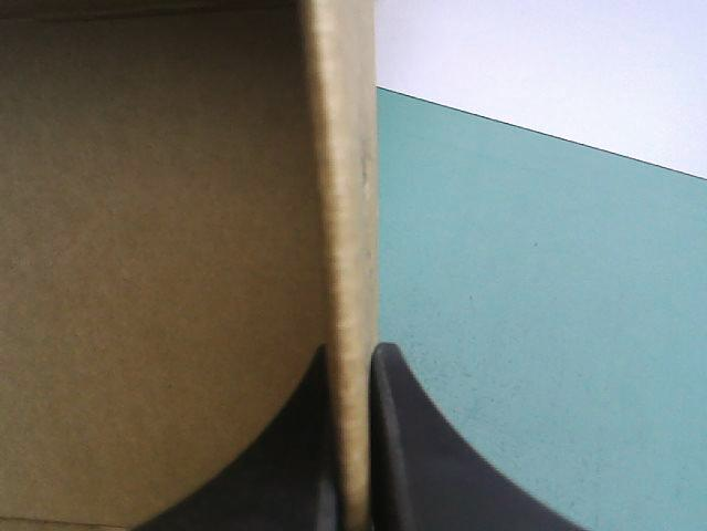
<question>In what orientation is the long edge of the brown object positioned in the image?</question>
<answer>Upright, nearly vertical</answer>
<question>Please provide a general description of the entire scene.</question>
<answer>A brown object resembling cardboard fills the left side of the view, and its slightly blurred edge runs down the middle. To the right is a plain teal surface with a few tiny dark specks, bordered by a pale area at the upper right. Two dark gripper fingers extend from the bottom toward the edge of the brown object.</answer>
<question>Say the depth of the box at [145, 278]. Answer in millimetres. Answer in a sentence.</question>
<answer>The depth of the box at [145, 278] is 179 millimeters.</answer>
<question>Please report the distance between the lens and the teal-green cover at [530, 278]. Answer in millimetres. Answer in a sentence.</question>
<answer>The distance from the camera to the teal-green cover at [530, 278] is 501 millimeters.</answer>
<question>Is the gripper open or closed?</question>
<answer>The gripper appears closed or nearly closed, with its two dark fingertips close together.</answer>
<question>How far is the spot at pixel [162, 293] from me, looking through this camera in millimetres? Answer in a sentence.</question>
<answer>In camera coordinates, the spot at pixel [162, 293] has a depth of 180 millimeters.</answer>
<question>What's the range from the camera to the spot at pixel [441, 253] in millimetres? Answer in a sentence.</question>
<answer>The estimated depth of the spot at pixel [441, 253] from the camera is 510 millimeters.</answer>
